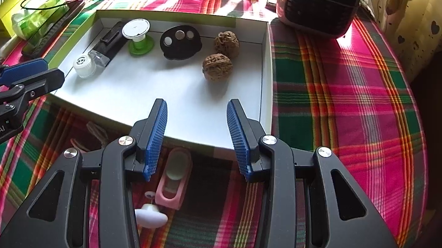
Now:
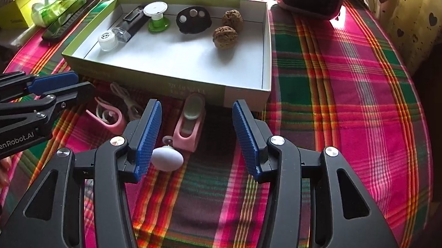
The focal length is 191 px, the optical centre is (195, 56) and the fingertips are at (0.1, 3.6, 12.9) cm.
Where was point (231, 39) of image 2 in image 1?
[225, 71]
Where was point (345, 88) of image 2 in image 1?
[350, 125]
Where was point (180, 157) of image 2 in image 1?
[164, 216]
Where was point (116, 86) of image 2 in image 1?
[93, 127]
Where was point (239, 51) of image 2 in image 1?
[234, 83]
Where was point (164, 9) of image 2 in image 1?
[146, 29]
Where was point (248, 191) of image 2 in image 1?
[237, 245]
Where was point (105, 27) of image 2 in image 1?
[83, 47]
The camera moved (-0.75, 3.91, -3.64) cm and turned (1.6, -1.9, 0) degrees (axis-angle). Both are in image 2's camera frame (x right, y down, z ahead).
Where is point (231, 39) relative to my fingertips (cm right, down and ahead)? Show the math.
Match in image 1: (225, 71)
Lens distortion: small
With the camera's turn undone = (225, 71) rotated by (-1.6, 1.9, 0) degrees = (232, 76)
Parallax in y = 76 - 39 = 37 px
Pixels from centre = 76 - 56 = 20 px
Depth = (focal length * move down - pixels from centre * move ahead) / parallax = (191 * 3.91 - 20 * (-3.64)) / 37 = (746.81 - (-72.8)) / 37 = 819.61 / 37 = 22.2 cm
Right of the camera = (x - centre x) * depth / focal length = (231 - 195) * 22.2 / 191 = 4.2 cm
Down from the camera = (y - centre y) * depth / focal length = (39 - 56) * 22.2 / 191 = -2.0 cm
Offset = (right, down, depth) - fingertips = (4.2, -2.0, 22.2) - (0.1, 3.6, 12.9) = (4.1, -5.6, 9.3) cm
Between the fingers? no
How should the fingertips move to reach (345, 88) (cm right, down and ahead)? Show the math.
Match in image 1: (350, 125)
Lens distortion: too large to triangulate
Depth ~ 16.8 cm
Right of the camera ~ 17.4 cm
Down from the camera ~ 3.7 cm
Offset = (right, down, depth) - fingertips = (17.4, 3.7, 16.8) - (0.1, 3.6, 12.9) = (17.3, 0.1, 3.9) cm
Between the fingers? no
